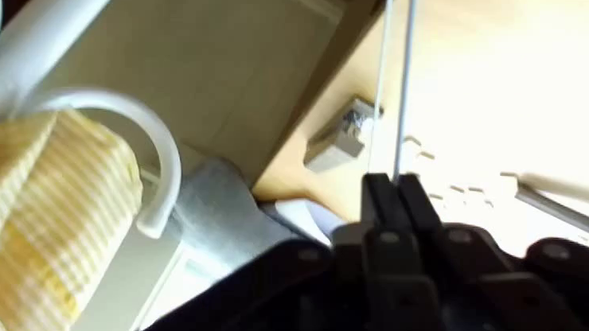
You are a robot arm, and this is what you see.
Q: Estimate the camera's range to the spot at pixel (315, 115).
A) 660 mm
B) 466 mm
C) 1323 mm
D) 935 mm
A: A
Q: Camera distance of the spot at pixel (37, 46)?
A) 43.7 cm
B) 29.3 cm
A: A
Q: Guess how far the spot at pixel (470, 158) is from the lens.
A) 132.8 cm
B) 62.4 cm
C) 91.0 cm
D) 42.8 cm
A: B
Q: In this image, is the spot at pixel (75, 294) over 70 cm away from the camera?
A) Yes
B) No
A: B
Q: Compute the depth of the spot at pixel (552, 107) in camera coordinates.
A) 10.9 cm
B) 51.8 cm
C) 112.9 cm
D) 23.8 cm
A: B
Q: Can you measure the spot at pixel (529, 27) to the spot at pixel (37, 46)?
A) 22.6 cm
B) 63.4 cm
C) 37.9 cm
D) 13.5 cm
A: C
